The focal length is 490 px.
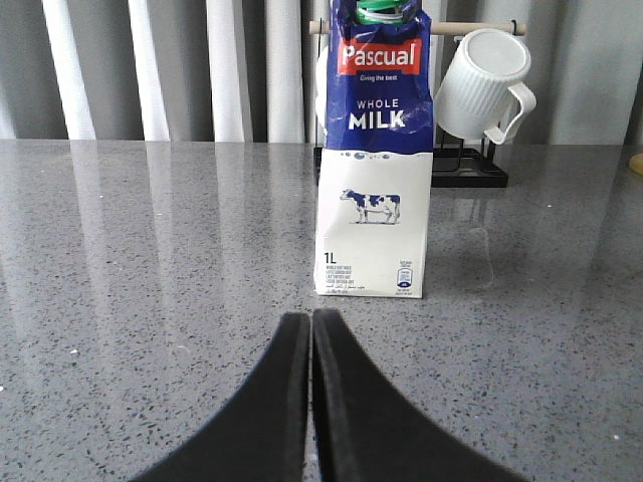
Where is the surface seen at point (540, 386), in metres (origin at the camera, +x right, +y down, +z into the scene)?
(0.118, 0.091, 0.270)

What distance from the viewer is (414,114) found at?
300mm

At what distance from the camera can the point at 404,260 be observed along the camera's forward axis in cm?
33.4

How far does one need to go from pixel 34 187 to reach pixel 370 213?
1.407 feet

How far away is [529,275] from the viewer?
385mm

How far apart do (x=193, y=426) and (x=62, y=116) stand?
2.305 feet

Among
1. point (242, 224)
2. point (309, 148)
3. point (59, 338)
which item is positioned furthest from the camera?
point (309, 148)

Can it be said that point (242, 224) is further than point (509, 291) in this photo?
Yes

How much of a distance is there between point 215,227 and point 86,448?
25.2cm

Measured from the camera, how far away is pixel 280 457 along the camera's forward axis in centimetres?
6.3

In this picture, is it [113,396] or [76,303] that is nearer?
[113,396]

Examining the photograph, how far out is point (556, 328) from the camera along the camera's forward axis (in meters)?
0.32

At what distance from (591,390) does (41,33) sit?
0.83 meters

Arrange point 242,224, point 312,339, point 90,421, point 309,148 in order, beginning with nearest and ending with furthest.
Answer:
point 312,339 < point 90,421 < point 242,224 < point 309,148

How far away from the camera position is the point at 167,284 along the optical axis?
1.197ft

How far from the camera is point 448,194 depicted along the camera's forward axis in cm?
55.7

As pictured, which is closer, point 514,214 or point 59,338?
point 59,338

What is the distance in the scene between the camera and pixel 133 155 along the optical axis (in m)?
0.68

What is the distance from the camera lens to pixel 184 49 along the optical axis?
73.0 cm

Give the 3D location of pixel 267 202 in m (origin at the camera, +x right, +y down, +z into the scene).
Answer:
(-0.058, -0.018, 0.525)

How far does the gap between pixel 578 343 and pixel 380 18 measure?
0.23 meters

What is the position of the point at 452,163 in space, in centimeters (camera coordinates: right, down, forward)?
(17.2, -7.3, 64.9)

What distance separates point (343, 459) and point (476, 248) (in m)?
0.39
